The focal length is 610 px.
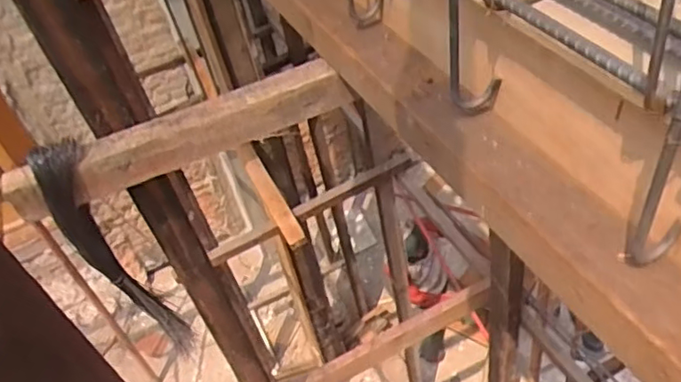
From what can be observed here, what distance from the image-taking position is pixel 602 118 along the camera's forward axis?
0.476m

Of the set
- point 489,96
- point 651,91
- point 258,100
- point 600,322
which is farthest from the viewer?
point 258,100

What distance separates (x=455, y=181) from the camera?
591 millimetres

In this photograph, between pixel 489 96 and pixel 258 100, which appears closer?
pixel 489 96

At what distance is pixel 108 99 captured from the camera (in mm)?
743

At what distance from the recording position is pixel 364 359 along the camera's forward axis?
1.504 meters

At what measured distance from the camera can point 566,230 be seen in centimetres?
50.2

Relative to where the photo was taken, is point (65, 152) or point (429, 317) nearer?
point (65, 152)

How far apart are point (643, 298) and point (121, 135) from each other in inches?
23.91

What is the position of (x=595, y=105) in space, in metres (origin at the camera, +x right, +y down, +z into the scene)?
(0.198, -0.067, 0.476)

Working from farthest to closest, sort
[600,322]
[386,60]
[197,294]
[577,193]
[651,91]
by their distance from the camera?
[197,294]
[386,60]
[577,193]
[600,322]
[651,91]

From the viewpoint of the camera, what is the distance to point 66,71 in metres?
0.701

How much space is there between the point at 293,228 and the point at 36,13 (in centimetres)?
123.1

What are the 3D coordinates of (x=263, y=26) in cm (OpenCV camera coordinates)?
(-34.0, -72.9, 270.9)

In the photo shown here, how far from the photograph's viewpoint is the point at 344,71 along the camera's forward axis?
2.565ft

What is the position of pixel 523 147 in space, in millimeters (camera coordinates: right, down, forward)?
(171, -41, 573)

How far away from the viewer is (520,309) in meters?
1.532

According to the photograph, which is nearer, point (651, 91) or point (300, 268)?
point (651, 91)

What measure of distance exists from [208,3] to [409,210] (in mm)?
1368

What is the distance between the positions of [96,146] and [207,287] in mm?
365

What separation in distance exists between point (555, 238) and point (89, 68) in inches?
21.14

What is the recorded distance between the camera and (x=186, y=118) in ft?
2.575

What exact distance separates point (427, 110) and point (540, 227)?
188mm
